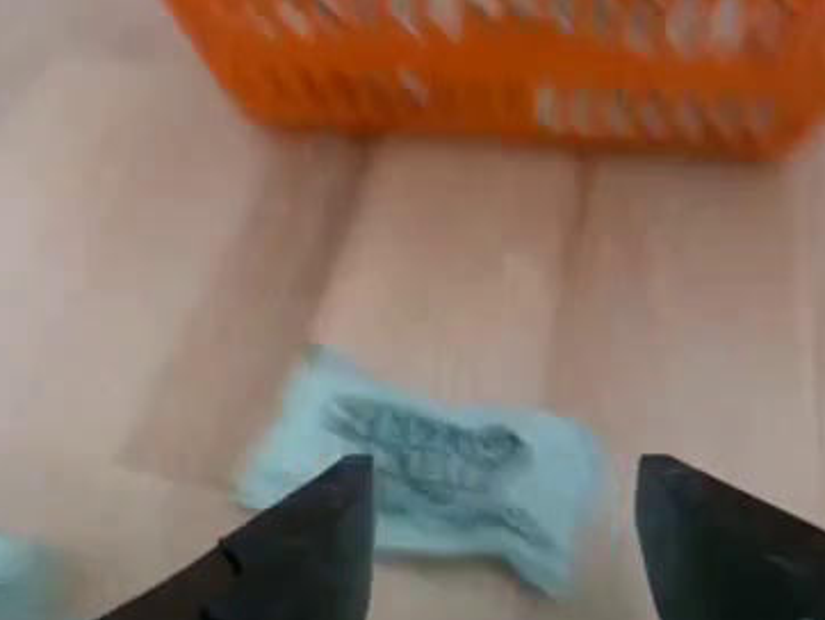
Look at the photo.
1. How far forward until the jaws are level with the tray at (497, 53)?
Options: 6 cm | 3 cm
6 cm
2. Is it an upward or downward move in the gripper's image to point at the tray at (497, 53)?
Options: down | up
up
